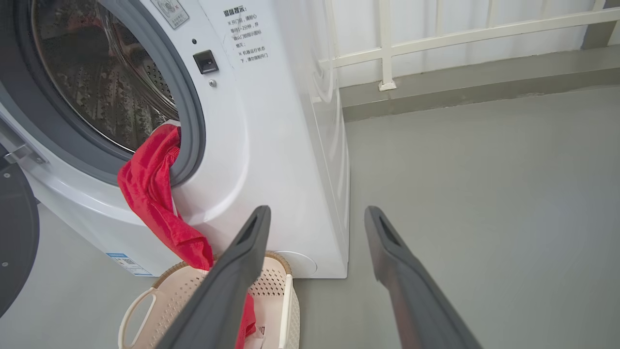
Straight-line distance, the point at [147, 281] to the point at [318, 268] (m)? Leave out the unit.
0.492

Is the point at [147, 281] further back in the scene than the point at [279, 218]?
Yes

If I'm looking through this camera, how far away is the point at [133, 136] (m)? Leave out the unit.
0.559

